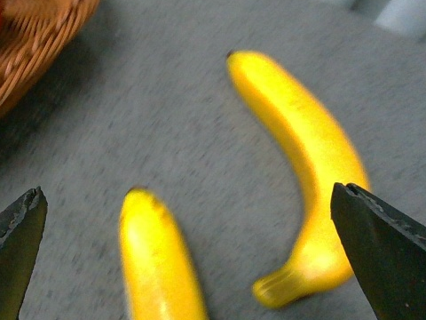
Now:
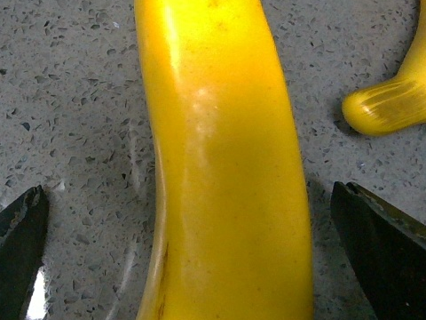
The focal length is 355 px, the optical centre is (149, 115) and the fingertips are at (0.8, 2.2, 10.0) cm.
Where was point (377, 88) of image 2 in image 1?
[270, 276]
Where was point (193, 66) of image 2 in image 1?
[147, 288]
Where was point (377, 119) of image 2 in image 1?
[270, 298]
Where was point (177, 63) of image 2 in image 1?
[140, 286]
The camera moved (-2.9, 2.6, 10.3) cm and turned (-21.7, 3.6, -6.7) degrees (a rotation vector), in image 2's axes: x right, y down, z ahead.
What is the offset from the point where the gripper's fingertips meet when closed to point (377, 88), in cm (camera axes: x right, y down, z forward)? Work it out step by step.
Same point in image 1: (270, 276)
Lens distortion: small
Without the rotation = (270, 276) rotated by (21.7, -3.6, 6.7) degrees = (226, 141)
Disparity in x = 226 − 377 = -151 px
Pixels from centre = 226 − 149 = 77 px
Depth = (focal length × move right − pixels from centre × move ahead) / disparity = (355 × (-2.9) − 77 × 10.3) / (-151) = (-1029.5 − 793.1) / (-151) = -1822.6 / (-151) = 12.1 cm
Right of the camera = (x − centre x) × depth / focal length = (377 − 149) × 12.1 / 355 = 7.8 cm
Down from the camera = (y − centre y) × depth / focal length = (88 − 115) × 12.1 / 355 = -0.9 cm
From the fingertips = (right, down, depth) − fingertips = (7.8, -0.9, 12.1) − (0.8, 2.2, 10.0) = (7.0, -3.1, 2.1) cm
Between the fingers? no
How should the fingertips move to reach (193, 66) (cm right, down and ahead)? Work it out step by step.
Same point in image 1: (147, 288)
Lens distortion: small
Without the rotation = (147, 288) rotated by (21.7, -3.6, 6.7) degrees = (115, 140)
Disparity in x = 115 − 193 = -78 px
Pixels from centre = 115 − 149 = -34 px
Depth = (focal length × move right − pixels from centre × move ahead) / disparity = (355 × (-2.9) − (-34) × 10.3) / (-78) = (-1029.5 − (-350.2)) / (-78) = -679.3 / (-78) = 8.7 cm
Right of the camera = (x − centre x) × depth / focal length = (193 − 149) × 8.7 / 355 = 1.1 cm
Down from the camera = (y − centre y) × depth / focal length = (66 − 115) × 8.7 / 355 = -1.2 cm
From the fingertips = (right, down, depth) − fingertips = (1.1, -1.2, 8.7) − (0.8, 2.2, 10.0) = (0.3, -3.4, -1.3) cm
Between the fingers? no
